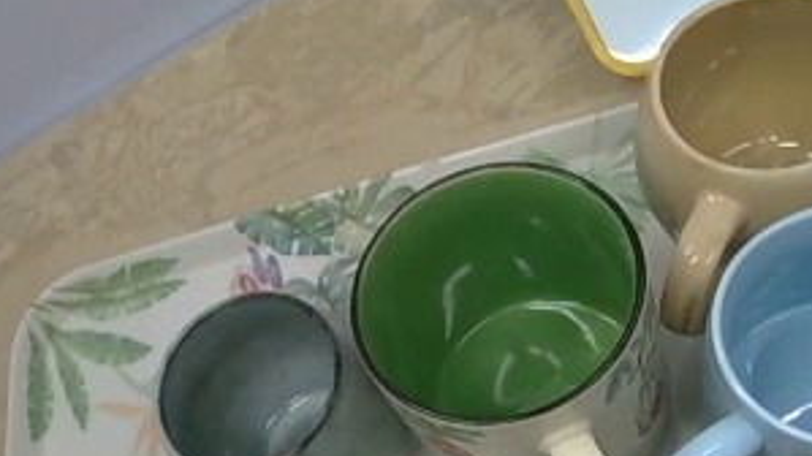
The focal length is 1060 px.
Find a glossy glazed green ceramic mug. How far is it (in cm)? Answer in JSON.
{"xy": [506, 321], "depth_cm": 44.7}
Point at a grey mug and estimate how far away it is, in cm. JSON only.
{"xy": [270, 351], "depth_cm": 44.9}
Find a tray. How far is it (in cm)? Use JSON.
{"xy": [82, 432], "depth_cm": 54.1}
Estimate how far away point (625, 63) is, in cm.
48.0
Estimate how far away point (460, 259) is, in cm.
41.1
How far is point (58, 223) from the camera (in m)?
0.613
